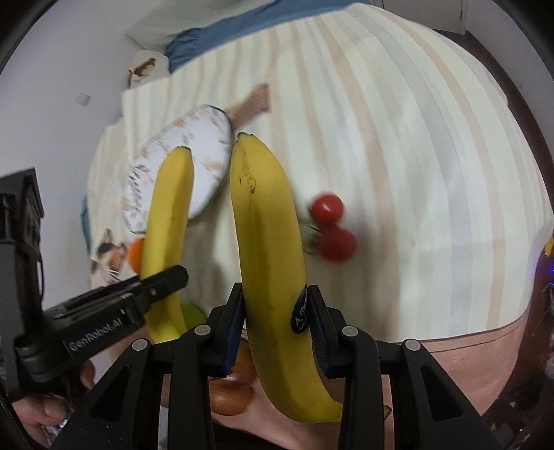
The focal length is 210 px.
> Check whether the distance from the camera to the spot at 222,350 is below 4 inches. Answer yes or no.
yes
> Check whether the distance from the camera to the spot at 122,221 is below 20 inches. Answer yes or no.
yes
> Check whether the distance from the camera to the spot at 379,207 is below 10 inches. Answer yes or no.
yes
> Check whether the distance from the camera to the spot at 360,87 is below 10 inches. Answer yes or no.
yes
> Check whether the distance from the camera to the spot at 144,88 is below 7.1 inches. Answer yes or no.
no
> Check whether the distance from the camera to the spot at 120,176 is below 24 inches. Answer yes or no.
yes
